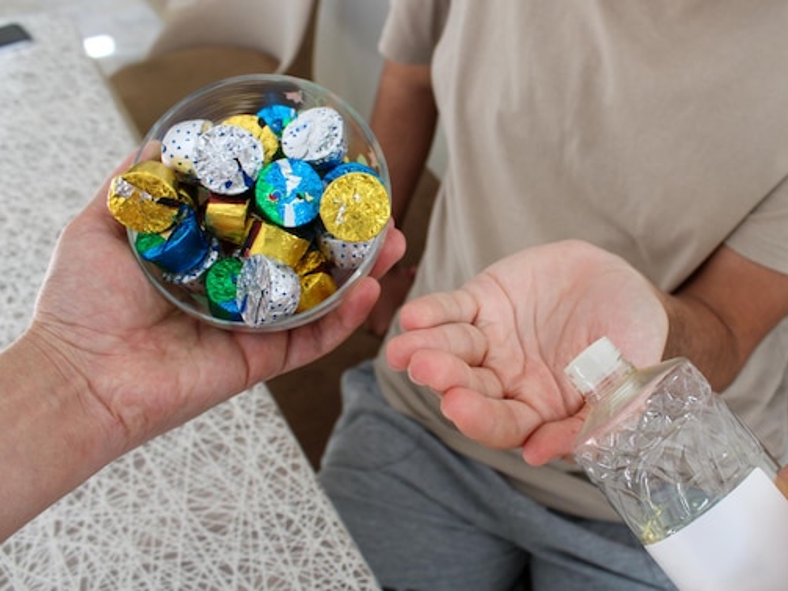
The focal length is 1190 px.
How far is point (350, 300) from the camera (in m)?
0.567
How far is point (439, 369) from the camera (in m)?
0.518
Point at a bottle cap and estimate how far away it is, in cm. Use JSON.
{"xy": [592, 364], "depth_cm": 49.5}
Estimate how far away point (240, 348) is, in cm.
56.8
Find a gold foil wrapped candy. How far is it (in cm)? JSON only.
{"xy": [144, 198], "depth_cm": 54.0}
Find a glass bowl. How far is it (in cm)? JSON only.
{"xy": [210, 203], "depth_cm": 57.3}
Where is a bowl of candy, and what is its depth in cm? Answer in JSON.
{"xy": [256, 201], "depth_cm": 57.2}
